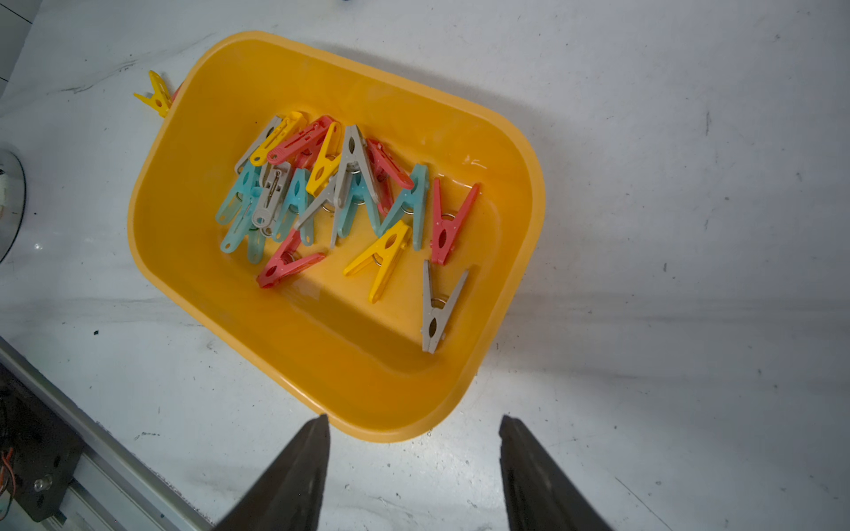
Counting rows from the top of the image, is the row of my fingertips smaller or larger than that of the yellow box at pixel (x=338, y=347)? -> larger
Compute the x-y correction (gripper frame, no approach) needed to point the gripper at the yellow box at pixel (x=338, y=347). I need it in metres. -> 0.057 metres left / 0.054 metres down
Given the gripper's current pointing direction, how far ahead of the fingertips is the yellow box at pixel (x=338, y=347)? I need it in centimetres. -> approx. 10.1 centimetres
